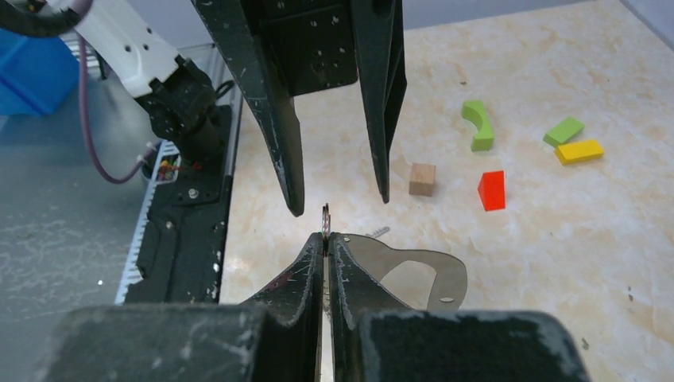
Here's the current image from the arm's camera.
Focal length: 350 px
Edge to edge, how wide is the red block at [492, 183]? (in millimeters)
I'd put it at 30 millimeters.

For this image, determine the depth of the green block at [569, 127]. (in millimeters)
Around 465 millimeters.

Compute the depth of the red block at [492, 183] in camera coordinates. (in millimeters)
About 418 millimeters from the camera.

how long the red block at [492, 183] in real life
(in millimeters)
48 millimeters.

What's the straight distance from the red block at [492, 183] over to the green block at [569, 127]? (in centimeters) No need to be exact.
About 16 centimeters.

